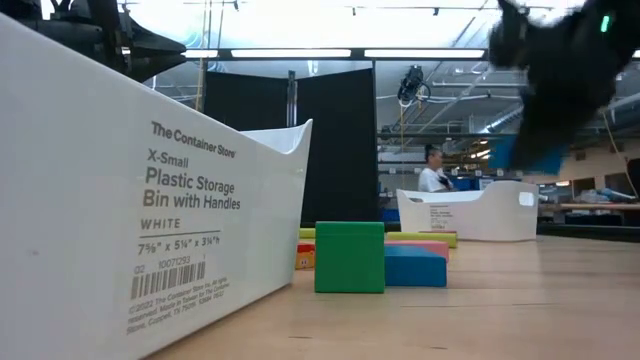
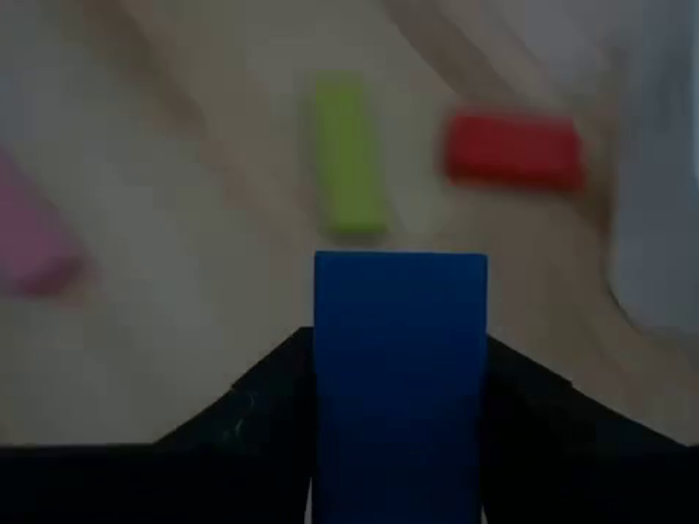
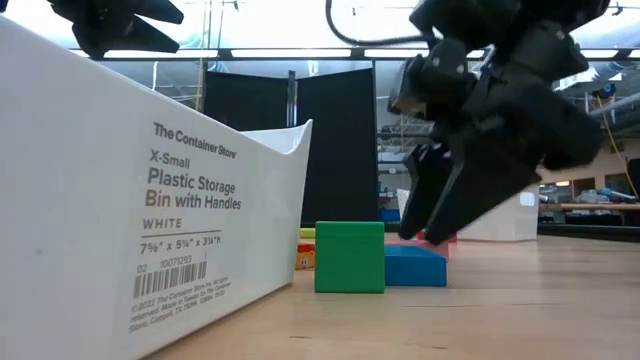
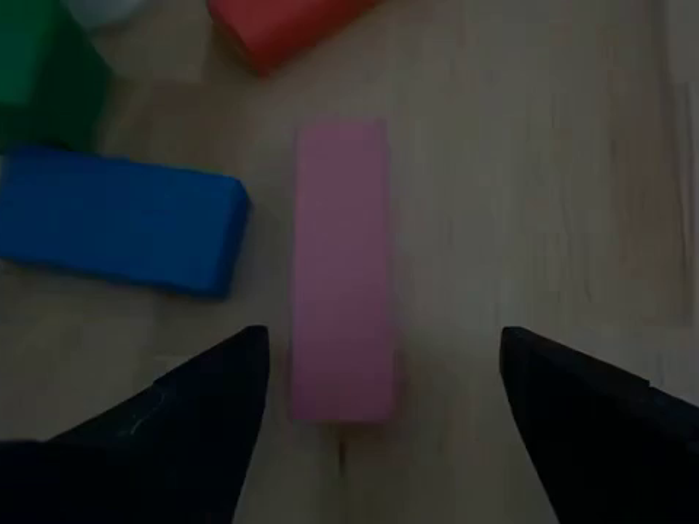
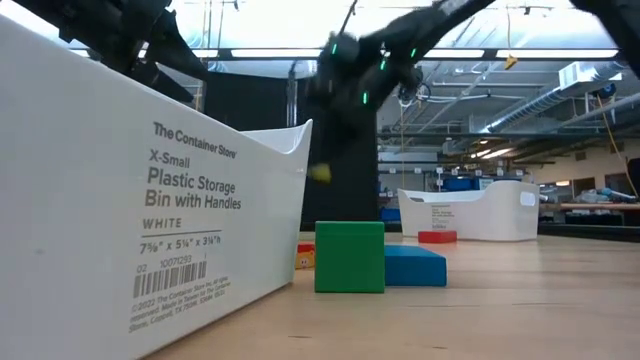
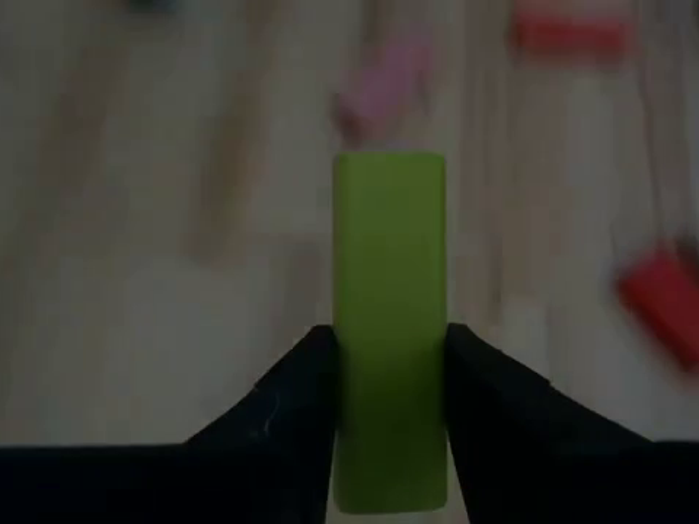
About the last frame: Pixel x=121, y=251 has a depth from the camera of 24 centimeters.
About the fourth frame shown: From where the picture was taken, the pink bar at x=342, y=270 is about 11 centimeters away.
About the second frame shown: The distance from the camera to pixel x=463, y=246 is 22 centimeters.
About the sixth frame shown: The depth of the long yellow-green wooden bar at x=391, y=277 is 10 centimeters.
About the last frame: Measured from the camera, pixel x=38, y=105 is 26 centimeters away.
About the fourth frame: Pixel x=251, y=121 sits 14 centimeters from the camera.
